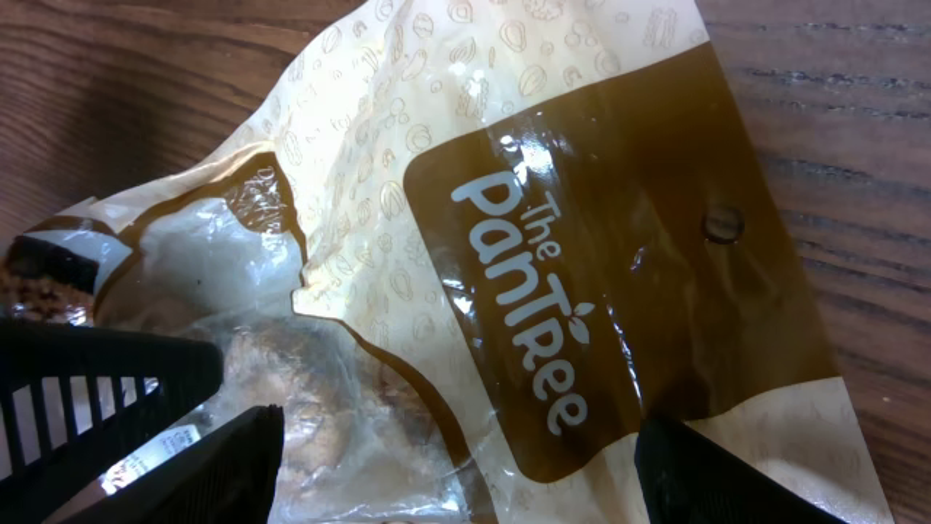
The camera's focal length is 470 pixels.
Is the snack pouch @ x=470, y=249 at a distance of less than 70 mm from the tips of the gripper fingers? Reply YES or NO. YES
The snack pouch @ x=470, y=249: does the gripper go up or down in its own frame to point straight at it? up
